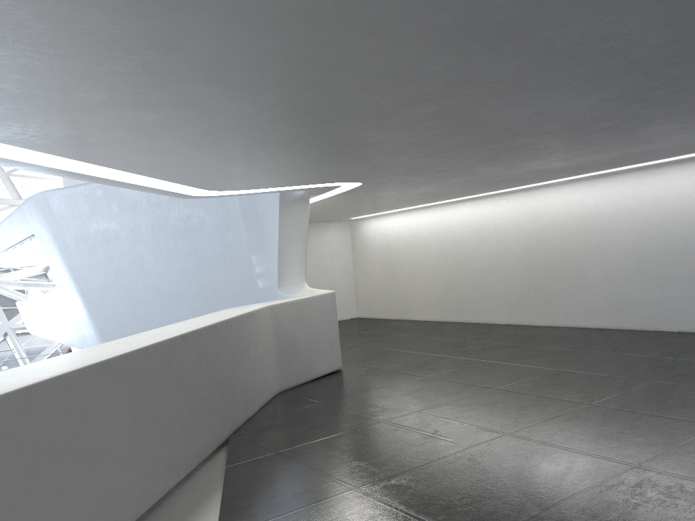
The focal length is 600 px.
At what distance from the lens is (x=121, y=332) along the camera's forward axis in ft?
65.0

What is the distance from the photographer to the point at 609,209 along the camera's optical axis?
1490 centimetres

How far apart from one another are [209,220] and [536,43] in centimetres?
1413

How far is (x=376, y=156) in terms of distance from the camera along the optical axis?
9020 mm

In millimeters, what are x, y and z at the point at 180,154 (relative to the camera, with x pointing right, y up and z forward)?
(-1913, 1215, 6883)

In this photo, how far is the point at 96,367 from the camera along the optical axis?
5.63m

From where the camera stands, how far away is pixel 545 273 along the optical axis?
54.4 feet

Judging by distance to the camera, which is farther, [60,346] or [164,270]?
[60,346]

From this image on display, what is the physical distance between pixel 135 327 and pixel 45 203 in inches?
240

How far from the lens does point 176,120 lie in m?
5.44

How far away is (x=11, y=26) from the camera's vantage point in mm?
3213

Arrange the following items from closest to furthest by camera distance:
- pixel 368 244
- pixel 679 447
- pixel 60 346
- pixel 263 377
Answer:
pixel 679 447
pixel 263 377
pixel 368 244
pixel 60 346

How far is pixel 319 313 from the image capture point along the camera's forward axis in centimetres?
1254

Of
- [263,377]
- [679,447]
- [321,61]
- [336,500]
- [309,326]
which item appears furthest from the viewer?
[309,326]

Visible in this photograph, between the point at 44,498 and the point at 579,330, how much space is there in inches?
528

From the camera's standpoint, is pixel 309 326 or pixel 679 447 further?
pixel 309 326

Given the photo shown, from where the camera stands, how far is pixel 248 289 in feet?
56.1

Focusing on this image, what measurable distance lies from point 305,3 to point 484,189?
13.0 m

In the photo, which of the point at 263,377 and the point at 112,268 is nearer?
the point at 263,377

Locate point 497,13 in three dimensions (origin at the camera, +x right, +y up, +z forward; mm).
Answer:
(973, 1604, 3914)

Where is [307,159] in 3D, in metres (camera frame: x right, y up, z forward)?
(-0.55, 1.41, 8.38)

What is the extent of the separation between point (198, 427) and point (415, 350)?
7.84 m

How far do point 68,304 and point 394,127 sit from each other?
64.4 feet
